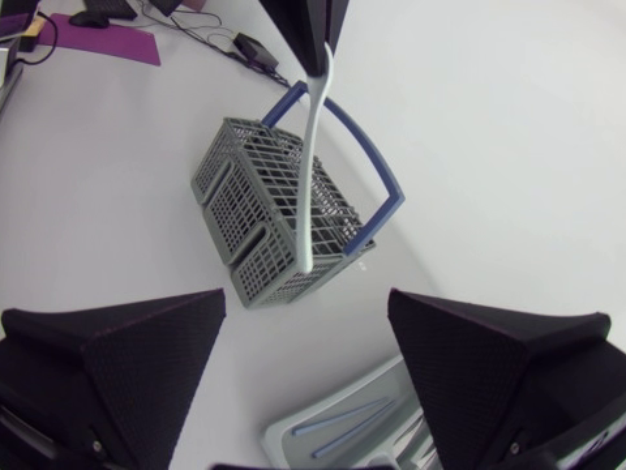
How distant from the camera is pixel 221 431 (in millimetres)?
226

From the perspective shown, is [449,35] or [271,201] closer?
[271,201]

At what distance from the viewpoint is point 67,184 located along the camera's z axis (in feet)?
0.856

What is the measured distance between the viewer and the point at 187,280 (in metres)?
0.311

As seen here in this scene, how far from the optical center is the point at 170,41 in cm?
68.9

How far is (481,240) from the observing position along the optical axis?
0.664 metres

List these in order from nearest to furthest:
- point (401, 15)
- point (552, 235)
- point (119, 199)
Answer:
1. point (119, 199)
2. point (552, 235)
3. point (401, 15)

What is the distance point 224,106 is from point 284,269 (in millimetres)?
513

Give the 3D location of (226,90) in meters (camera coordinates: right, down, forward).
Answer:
(-0.229, -0.377, 0.692)

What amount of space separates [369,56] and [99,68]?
2.596 ft

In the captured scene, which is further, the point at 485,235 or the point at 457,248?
the point at 457,248

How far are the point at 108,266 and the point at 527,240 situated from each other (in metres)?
0.803

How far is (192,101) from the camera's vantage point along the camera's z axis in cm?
55.3

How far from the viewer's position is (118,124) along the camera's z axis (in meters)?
0.373

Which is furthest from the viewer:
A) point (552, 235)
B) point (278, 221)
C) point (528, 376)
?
point (552, 235)

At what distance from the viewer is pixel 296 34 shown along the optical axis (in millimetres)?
133

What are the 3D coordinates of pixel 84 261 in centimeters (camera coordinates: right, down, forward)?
(-23.1, 3.0, 23.5)

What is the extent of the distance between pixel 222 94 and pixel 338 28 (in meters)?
0.626

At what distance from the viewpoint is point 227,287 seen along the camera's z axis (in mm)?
341

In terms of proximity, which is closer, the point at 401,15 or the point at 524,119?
the point at 524,119

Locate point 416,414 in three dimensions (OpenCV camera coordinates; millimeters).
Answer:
(136, 237, 322)

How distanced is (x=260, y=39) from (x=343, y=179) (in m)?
0.942

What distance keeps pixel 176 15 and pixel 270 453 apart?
1.416 meters
